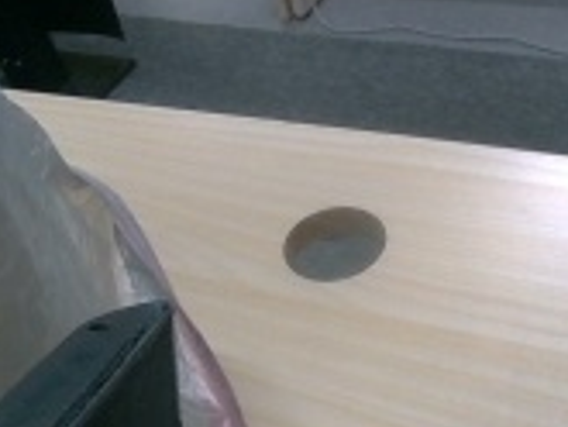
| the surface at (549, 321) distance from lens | 0.30 meters |
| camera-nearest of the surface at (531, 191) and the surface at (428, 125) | The surface at (531, 191) |
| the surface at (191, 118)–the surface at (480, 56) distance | 1.23 meters |
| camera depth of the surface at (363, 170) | 0.40 meters |
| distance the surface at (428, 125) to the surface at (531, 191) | 1.10 meters |
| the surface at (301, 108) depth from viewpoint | 1.56 meters |
